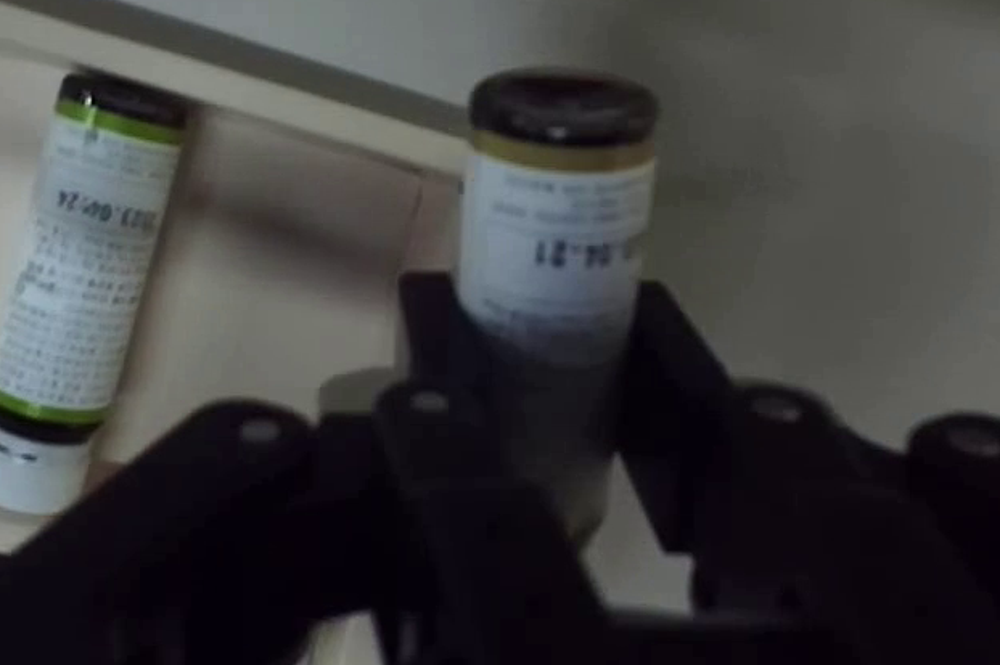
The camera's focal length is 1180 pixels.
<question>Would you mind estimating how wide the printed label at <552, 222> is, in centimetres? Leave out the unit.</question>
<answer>2.4</answer>
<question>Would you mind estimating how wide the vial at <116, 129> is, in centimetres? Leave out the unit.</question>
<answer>2.2</answer>
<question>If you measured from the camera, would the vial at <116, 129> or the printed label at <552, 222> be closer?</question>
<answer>printed label</answer>
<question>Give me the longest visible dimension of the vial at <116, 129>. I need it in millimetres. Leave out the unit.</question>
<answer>81</answer>
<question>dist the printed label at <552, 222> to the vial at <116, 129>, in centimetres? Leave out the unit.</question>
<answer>8.6</answer>
